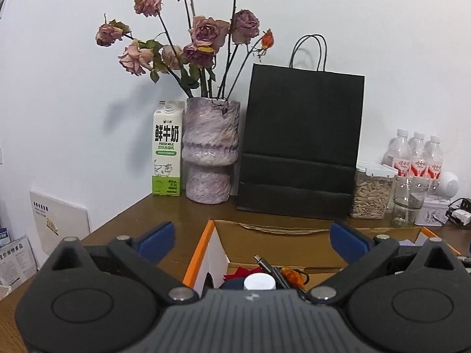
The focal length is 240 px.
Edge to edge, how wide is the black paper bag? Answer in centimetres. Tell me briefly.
That'd be about 25.2 cm.
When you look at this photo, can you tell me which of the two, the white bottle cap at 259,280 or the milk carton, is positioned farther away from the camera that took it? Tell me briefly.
The more distant is the milk carton.
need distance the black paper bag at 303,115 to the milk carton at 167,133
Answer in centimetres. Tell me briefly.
Estimated: 31.8 cm.
